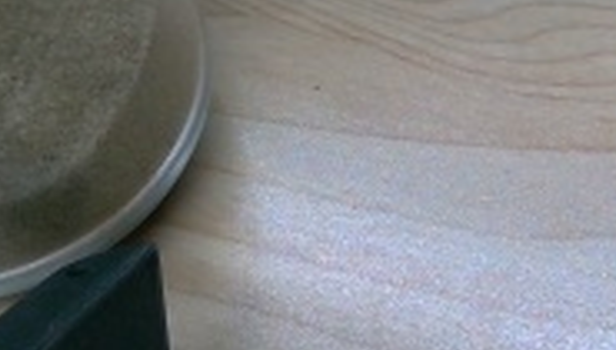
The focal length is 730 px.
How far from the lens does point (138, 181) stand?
0.136 m

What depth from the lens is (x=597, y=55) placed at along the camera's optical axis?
153mm

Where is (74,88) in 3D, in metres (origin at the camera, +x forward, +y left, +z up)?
(0.118, 0.035, 0.013)

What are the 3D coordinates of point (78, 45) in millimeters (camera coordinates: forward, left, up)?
(116, 34, 19)

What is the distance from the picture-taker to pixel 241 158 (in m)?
0.156

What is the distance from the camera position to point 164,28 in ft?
0.430

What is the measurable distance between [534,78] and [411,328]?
6.2 cm

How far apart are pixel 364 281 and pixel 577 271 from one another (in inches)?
1.60

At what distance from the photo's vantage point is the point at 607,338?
12.3 centimetres

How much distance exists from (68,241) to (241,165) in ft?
0.127

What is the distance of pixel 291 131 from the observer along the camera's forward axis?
0.157 m

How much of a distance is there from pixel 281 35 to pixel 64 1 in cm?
6.5

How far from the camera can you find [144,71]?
0.127 metres

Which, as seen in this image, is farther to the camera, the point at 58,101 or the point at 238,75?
the point at 238,75

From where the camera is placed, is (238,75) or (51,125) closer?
(51,125)

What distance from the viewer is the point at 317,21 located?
0.558ft

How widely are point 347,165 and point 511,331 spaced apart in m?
0.048

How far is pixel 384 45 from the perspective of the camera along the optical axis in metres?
0.164

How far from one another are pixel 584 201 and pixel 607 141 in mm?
15

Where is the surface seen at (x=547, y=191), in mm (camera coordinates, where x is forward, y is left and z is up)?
(140, -48, -3)

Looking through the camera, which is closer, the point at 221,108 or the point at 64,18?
the point at 64,18
